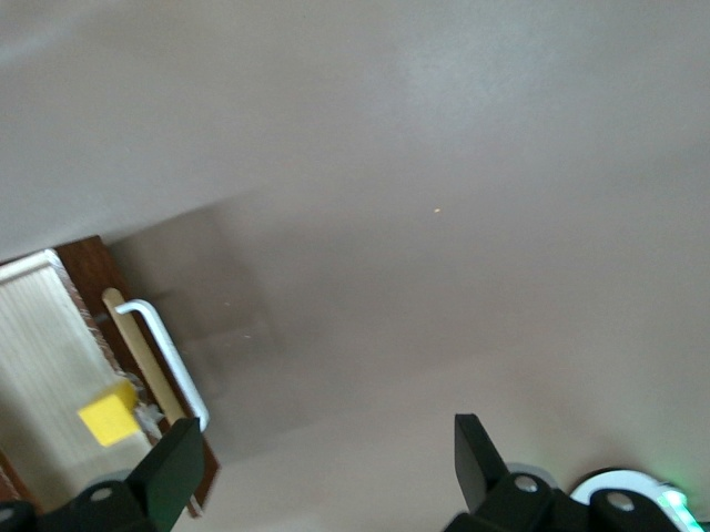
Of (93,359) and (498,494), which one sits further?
(93,359)

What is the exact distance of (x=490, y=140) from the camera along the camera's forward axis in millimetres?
530

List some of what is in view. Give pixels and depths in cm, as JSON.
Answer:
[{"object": "handle", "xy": [166, 354], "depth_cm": 46.4}]

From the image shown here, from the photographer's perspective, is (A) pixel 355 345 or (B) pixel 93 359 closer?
(B) pixel 93 359

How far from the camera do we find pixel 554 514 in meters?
0.097

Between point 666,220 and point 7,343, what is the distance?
0.814 m

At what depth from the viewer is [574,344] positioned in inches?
23.41

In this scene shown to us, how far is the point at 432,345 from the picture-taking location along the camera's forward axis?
604 mm

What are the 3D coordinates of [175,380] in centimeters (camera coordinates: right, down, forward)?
(-21.3, 13.2, 49.9)

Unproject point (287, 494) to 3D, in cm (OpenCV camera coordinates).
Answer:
(-11.2, 36.4, 68.4)

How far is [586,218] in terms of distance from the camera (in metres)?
0.549

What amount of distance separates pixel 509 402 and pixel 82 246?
0.581 m

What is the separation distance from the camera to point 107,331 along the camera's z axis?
429 mm

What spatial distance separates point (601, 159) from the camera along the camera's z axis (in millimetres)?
529

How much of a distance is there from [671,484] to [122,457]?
2.571ft

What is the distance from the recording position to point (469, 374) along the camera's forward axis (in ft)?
2.012

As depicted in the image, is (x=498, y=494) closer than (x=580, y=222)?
Yes

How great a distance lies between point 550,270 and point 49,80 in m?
0.687
